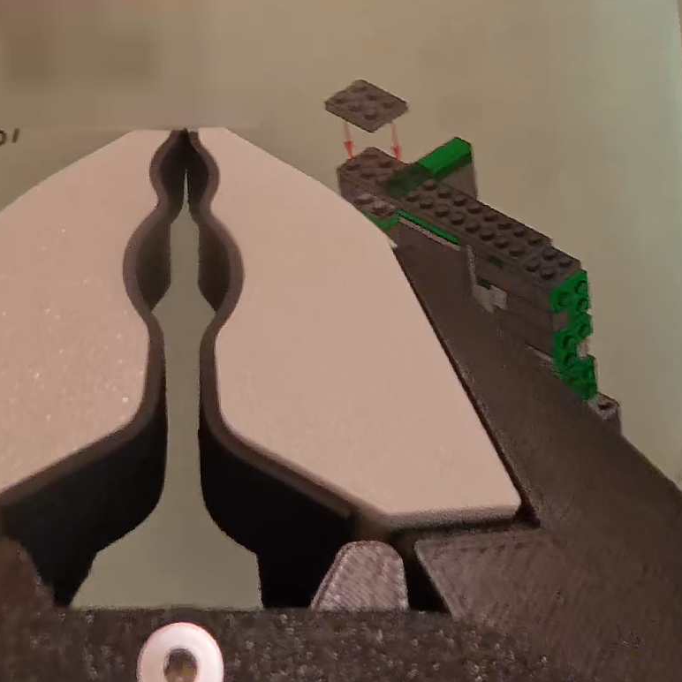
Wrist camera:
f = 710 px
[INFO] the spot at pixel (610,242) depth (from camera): 195 millimetres.
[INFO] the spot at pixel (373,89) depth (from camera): 164 millimetres.
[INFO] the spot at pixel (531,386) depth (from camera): 85 millimetres.
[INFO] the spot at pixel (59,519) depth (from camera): 68 millimetres.
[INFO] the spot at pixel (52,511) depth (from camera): 67 millimetres.
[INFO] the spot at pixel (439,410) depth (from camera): 80 millimetres.
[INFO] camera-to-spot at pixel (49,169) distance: 155 millimetres.
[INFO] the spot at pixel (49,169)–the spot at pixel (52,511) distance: 112 millimetres.
